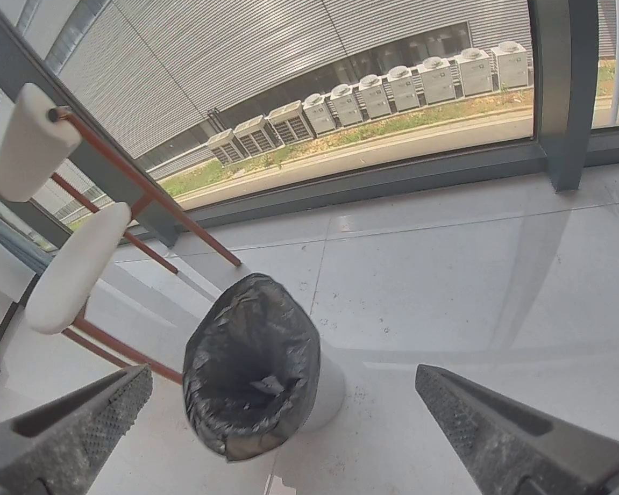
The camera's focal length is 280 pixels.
Give me the depth of the spot at pixel [179, 52]. Tell me briefly.
The camera is 0.625 metres from the spot at pixel [179, 52].
What depth would a depth sensor at the camera report for the spot at pixel [536, 157]? Tell me briefly.
It's 0.588 metres away.
When you look at this picture and think about how far things are from the camera, which would you say is nearer, the spot at pixel [182, 28] or the spot at pixel [55, 123]? Tell me briefly.
It looks like the spot at pixel [55, 123] is nearer.
